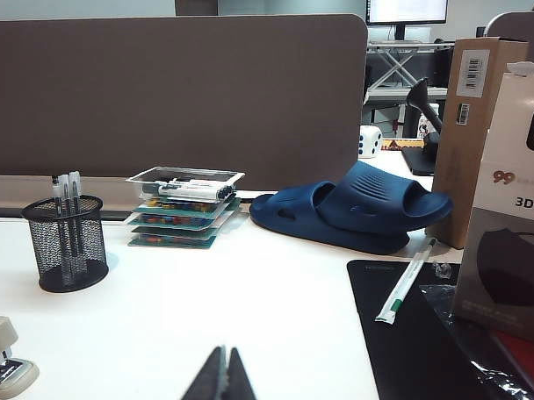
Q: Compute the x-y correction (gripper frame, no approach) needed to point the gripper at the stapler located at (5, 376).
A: left: 21.6 cm and down: 22.7 cm
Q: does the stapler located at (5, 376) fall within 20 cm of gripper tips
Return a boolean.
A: false
